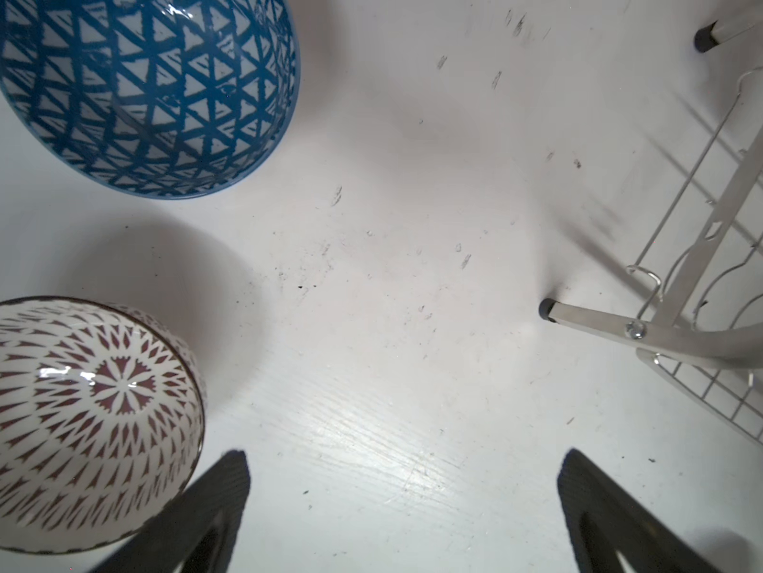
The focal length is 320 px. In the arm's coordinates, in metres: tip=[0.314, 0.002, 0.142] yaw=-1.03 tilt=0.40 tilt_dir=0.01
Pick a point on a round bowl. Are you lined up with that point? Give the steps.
Round bowl: pixel (76, 420)
Where the gripper would land: (357, 334)
Error right in the image ≈ -0.165 m
Error up in the image ≈ -0.036 m
Image right, in the arm's axes = (cos(yaw), sin(yaw)) = (cos(-1.03), sin(-1.03)) = (0.515, -0.857)
Image up, in the arm's axes = (-sin(yaw), cos(yaw)) = (0.857, 0.515)
Move = error right × image right + error up × image up = -0.165 × (0.515, -0.857) + (-0.036) × (0.857, 0.515) = (-0.116, 0.123) m
Target = tip + move = (0.314, 0.002) + (-0.116, 0.123) = (0.198, 0.125) m
Distance to move = √((-0.116)² + 0.123²) = 0.169 m
Lined up (within 0.02 m)? 0.169 ≥ 0.02, so no
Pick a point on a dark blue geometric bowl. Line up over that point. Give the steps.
Dark blue geometric bowl: pixel (152, 88)
Where the gripper would land: (357, 334)
Error right in the image ≈ -0.106 m
Error up in the image ≈ 0.136 m
Image right, in the arm's axes = (cos(yaw), sin(yaw)) = (cos(-1.03), sin(-1.03)) = (0.515, -0.857)
Image up, in the arm's axes = (-sin(yaw), cos(yaw)) = (0.857, 0.515)
Move = error right × image right + error up × image up = -0.106 × (0.515, -0.857) + 0.136 × (0.857, 0.515) = (0.062, 0.161) m
Target = tip + move = (0.314, 0.002) + (0.062, 0.161) = (0.376, 0.163) m
Distance to move = √(0.062² + 0.161²) = 0.173 m
Lined up before moving (within 0.02 m)? 0.173 ≥ 0.02, so no
